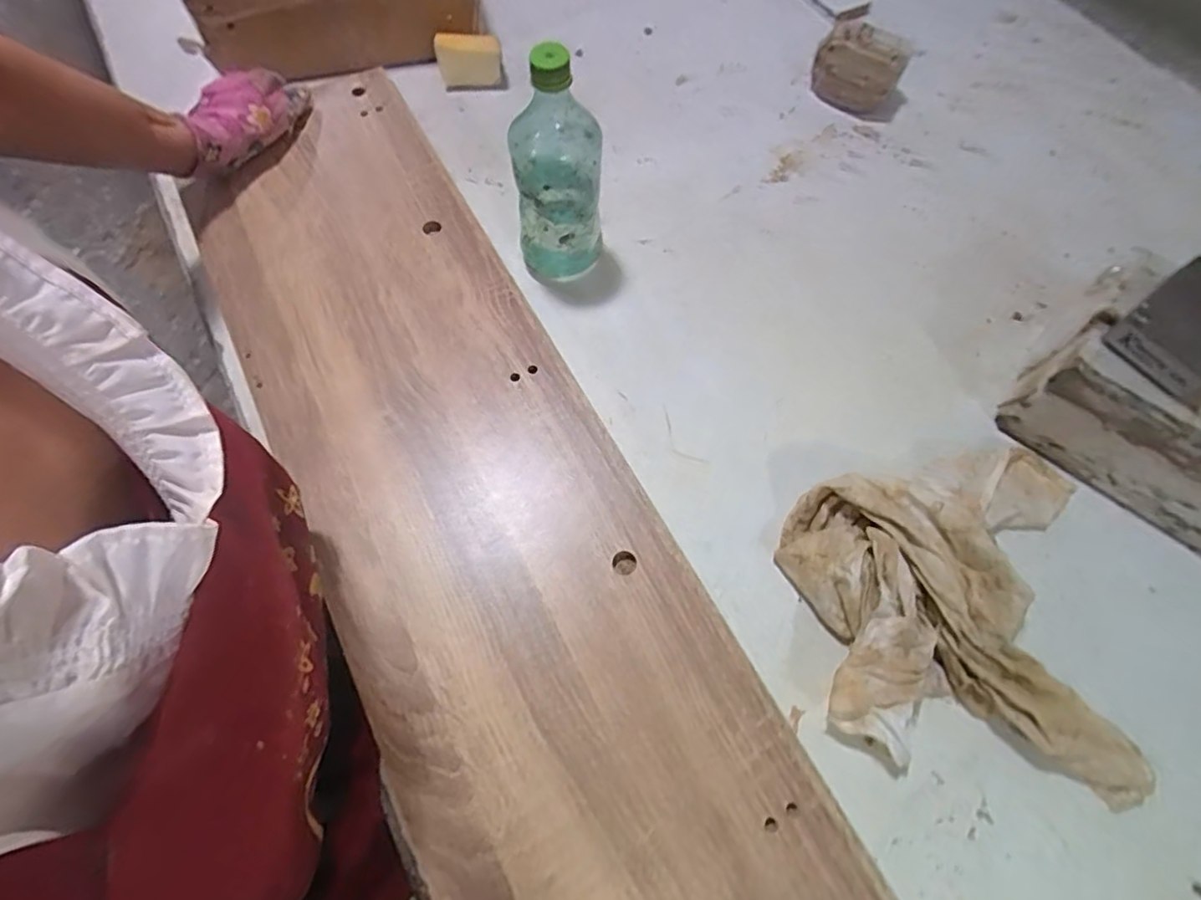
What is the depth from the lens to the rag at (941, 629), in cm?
44.6
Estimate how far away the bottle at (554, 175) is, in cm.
52.5
